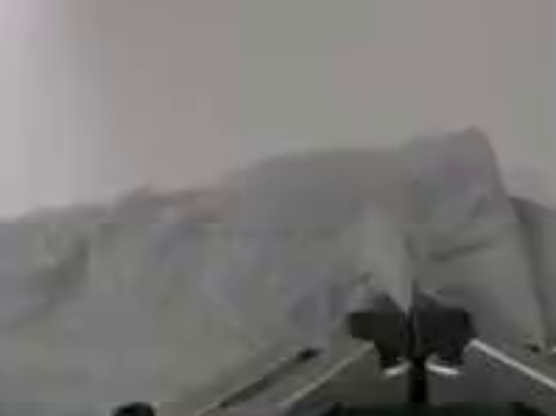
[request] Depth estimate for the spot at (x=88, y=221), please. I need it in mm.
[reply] around 328 millimeters
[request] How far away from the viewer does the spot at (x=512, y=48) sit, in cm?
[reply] around 41.9 centimeters
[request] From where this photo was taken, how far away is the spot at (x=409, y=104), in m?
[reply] around 0.379 meters
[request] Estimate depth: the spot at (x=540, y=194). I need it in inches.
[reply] around 12.3 inches
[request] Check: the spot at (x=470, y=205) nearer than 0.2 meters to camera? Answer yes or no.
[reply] no
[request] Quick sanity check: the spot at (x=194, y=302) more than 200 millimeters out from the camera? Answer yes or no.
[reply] yes
